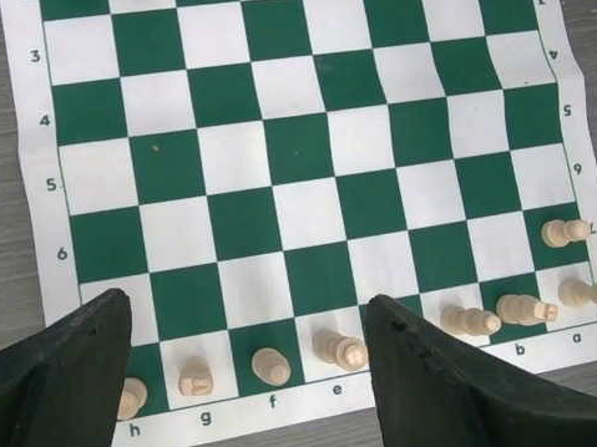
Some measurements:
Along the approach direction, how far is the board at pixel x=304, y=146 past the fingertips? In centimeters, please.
15.5 cm

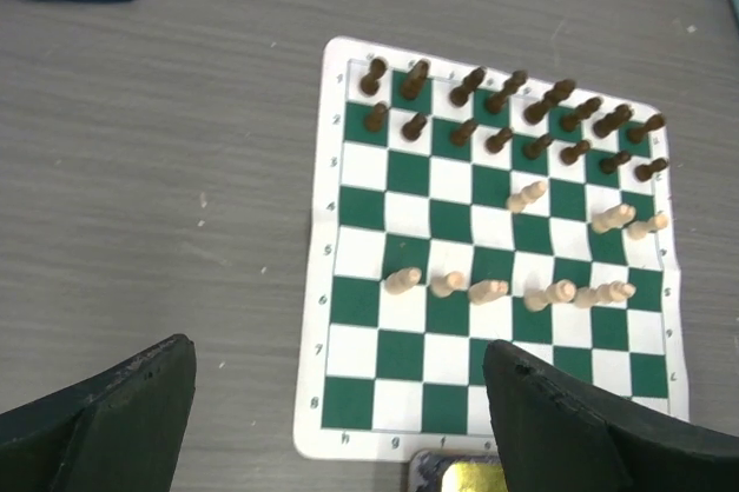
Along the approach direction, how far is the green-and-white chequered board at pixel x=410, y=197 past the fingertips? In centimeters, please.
23.3 cm

